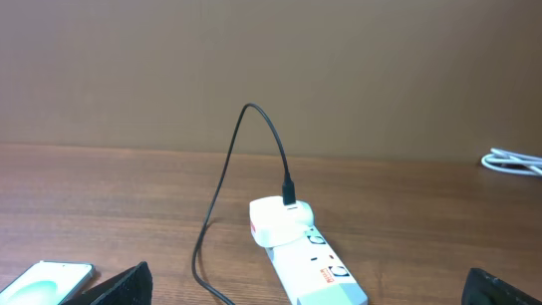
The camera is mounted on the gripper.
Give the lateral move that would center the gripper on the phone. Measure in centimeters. I need to move sideways to line up with the phone, and the move is 26 cm to the left.
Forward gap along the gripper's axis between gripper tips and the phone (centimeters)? To be level with the phone, the gripper must still advance 17 cm.
